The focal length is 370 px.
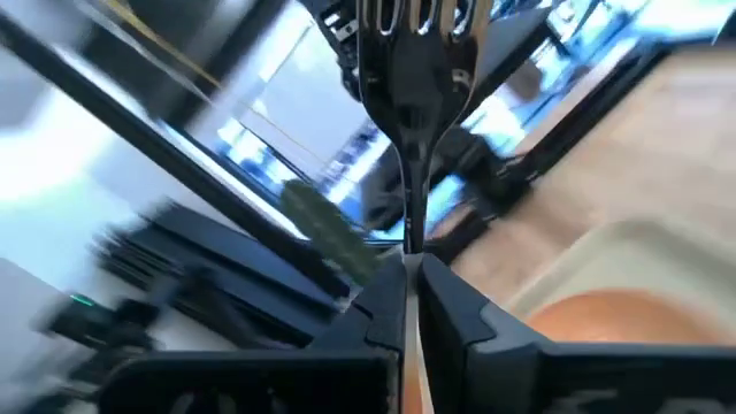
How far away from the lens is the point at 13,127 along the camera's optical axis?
248.0 centimetres

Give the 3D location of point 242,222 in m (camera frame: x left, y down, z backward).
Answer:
(0.248, 0.029, -0.692)

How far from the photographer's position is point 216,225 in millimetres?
3140

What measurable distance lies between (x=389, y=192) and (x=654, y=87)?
2.280 feet

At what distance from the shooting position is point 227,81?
332.2cm

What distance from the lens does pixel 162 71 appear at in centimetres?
317.0

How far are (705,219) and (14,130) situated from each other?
3.60 meters

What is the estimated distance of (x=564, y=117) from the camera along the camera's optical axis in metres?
0.76

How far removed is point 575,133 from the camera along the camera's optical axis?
0.69 meters

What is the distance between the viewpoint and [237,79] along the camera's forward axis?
331.9cm

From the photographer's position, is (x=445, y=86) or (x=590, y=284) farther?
(x=590, y=284)

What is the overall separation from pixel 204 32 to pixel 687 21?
3.42 m

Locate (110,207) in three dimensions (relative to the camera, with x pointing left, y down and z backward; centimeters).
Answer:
(198.8, 0.4, -277.7)

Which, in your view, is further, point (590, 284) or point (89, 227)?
point (89, 227)

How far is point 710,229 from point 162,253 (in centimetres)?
294.1

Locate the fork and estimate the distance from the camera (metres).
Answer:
(416, 46), 0.088 metres

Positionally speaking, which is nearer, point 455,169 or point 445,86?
point 445,86

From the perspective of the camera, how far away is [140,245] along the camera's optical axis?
8.467ft
